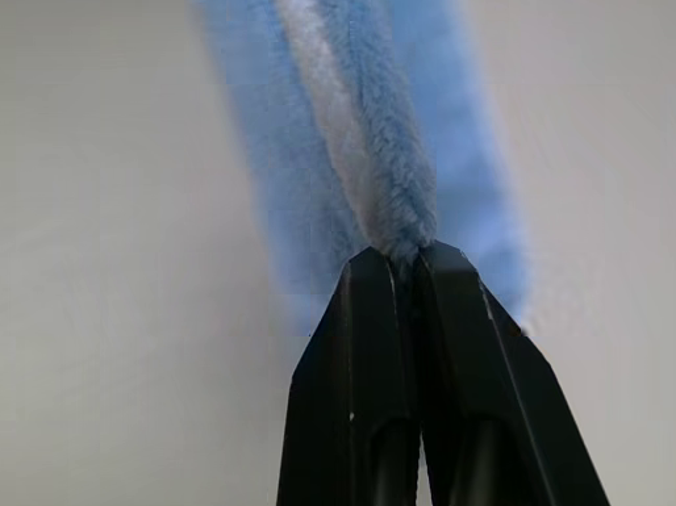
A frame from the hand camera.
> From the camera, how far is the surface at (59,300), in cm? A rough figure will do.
15
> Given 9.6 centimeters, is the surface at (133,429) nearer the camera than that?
No
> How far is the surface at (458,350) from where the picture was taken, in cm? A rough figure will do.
6
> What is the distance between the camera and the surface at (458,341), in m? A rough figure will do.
0.06
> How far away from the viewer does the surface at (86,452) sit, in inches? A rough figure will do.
6
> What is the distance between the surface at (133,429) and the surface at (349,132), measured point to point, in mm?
115
